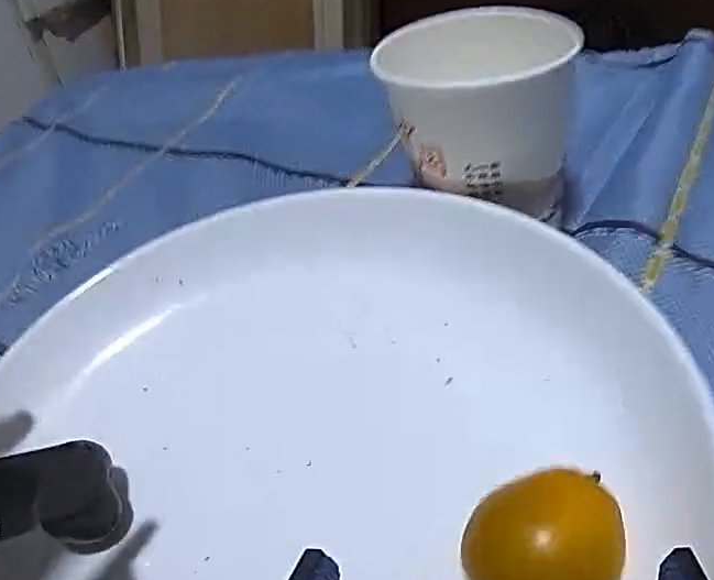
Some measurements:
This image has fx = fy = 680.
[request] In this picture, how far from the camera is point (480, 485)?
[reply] 18.5 cm.
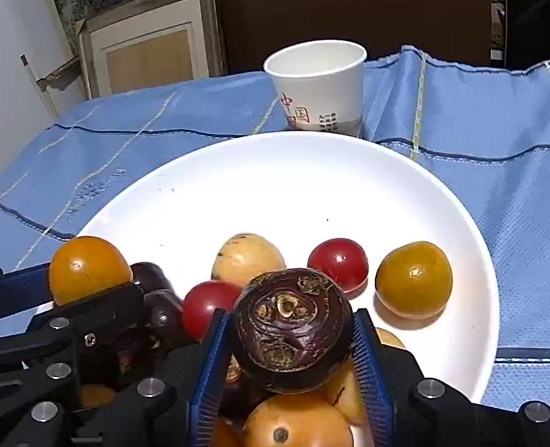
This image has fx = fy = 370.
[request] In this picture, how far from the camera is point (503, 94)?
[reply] 29.6 cm.
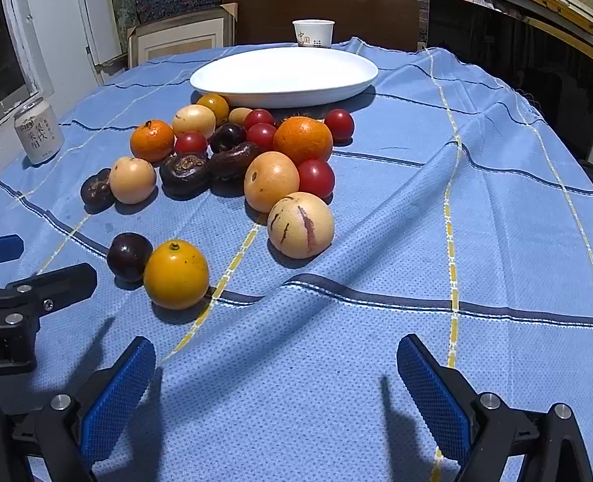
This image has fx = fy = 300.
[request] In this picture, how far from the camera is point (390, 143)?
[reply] 27.6 cm.
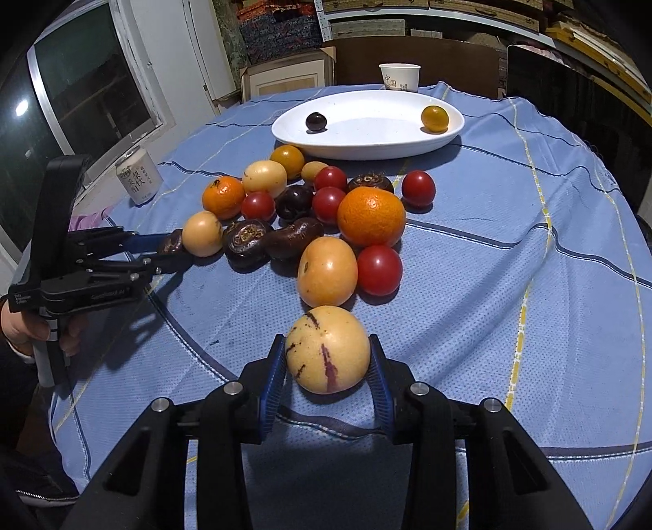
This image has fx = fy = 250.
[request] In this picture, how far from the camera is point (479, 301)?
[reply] 12.0 cm.
